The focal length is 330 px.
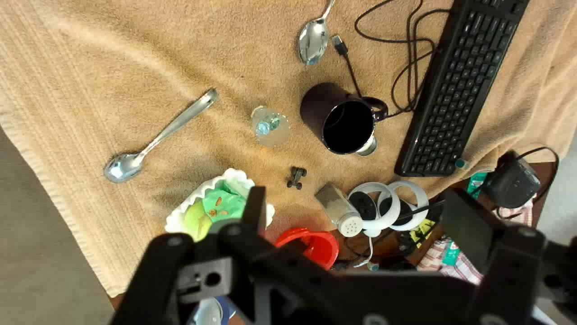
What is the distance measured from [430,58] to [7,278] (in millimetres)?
1683

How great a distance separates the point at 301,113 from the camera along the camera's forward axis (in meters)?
0.518

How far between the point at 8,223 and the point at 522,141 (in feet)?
5.373

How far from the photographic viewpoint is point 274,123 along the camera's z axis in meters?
0.463

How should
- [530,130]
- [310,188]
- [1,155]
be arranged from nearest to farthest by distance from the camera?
[310,188], [530,130], [1,155]

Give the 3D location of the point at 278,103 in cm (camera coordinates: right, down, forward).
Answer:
(-1.9, -9.2, 50.9)

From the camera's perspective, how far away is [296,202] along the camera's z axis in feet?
1.981

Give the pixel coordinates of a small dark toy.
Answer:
(296, 177)

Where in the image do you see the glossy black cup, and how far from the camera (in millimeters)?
(316, 109), 468 millimeters

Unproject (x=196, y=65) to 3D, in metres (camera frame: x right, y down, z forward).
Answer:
(-0.128, -0.134, 0.451)

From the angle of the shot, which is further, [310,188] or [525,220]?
[525,220]

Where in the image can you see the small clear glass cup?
(271, 126)

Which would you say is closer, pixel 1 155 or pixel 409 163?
pixel 409 163

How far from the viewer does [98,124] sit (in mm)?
451

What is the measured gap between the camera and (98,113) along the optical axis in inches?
17.52

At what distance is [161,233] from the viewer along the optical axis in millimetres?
556

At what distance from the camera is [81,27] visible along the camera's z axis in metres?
0.393

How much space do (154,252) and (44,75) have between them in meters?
0.426

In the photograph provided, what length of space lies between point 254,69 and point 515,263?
0.432 m

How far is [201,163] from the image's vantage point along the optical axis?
0.515 m
